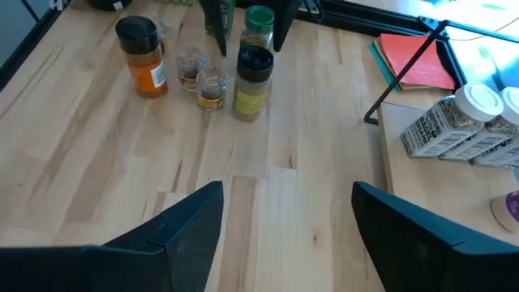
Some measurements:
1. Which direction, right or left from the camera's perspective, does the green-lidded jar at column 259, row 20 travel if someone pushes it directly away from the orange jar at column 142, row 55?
right
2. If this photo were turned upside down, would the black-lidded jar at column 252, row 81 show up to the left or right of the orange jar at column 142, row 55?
left
